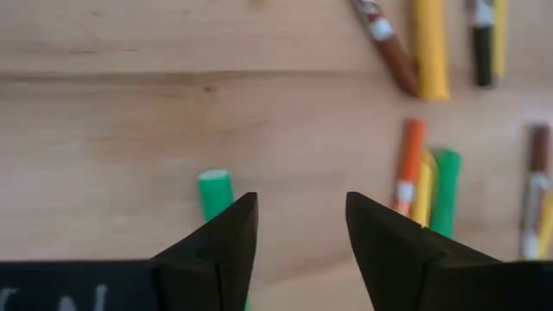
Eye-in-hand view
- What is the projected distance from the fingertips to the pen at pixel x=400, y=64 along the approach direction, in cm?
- 9.8 centimeters
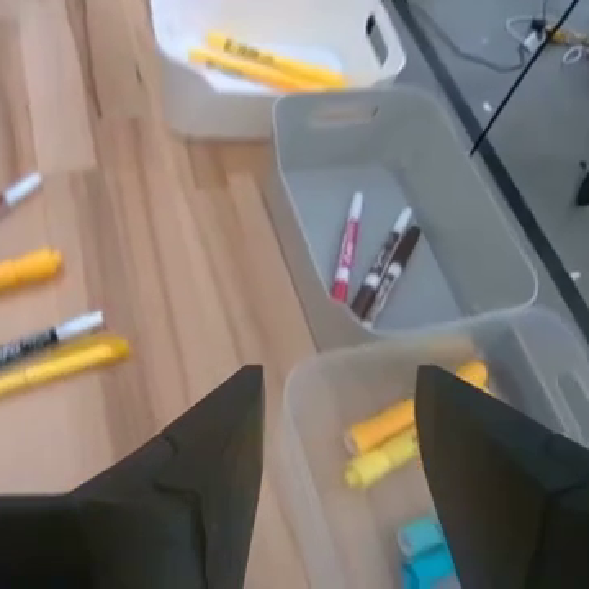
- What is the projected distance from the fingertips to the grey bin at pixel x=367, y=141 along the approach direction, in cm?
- 36.4 centimeters
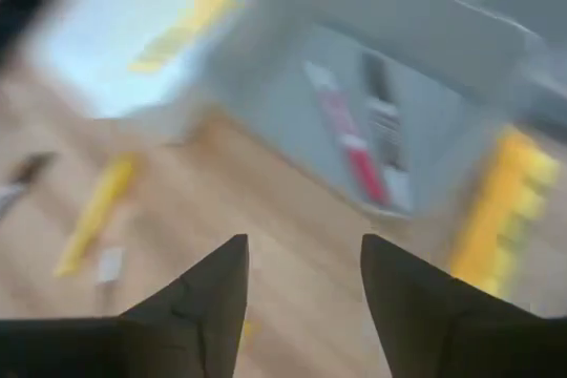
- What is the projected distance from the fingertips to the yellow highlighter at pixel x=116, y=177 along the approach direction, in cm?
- 22.2 centimeters
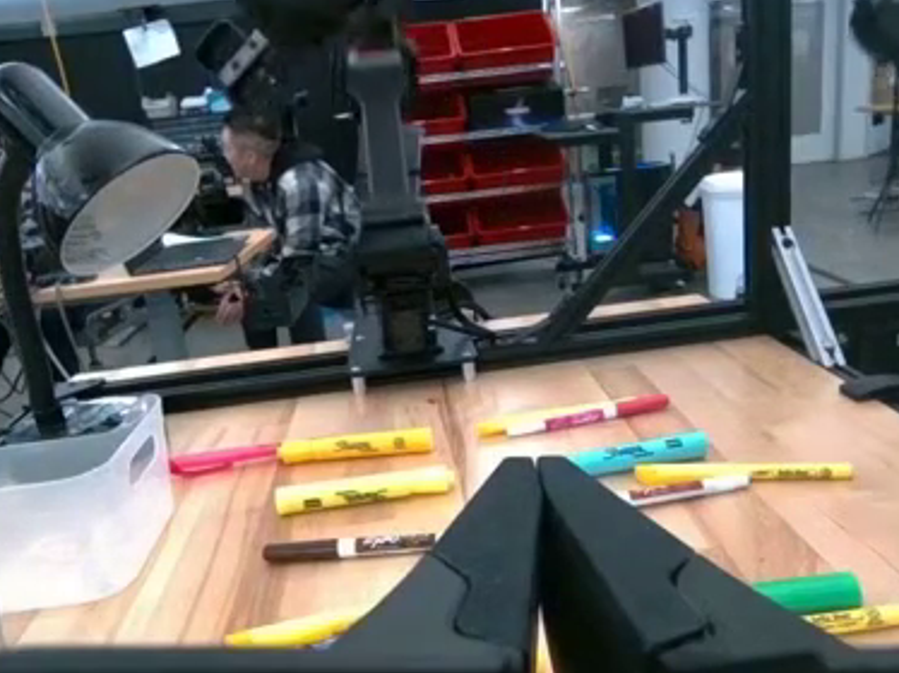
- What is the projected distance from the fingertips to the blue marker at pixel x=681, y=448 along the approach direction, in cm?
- 38.8 centimeters
